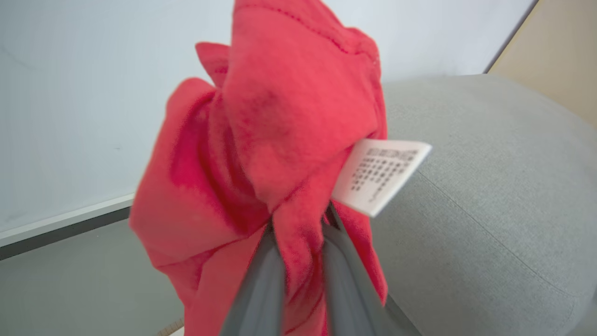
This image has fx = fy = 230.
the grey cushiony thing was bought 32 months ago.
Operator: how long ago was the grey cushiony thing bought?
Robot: 32 months ago
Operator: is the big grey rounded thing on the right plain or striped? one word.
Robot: plain
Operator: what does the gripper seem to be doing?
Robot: it seems to be holding up a piece of red fabric.
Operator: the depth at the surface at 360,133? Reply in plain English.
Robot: The surface at 360,133 has a depth from the camera of 8.7 centimetres.
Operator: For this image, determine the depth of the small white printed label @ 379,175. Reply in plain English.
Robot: The range from the camera to the small white printed label @ 379,175 is 7.3 centimetres.
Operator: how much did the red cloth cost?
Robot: the photo can't tell you what the red cloth cost.
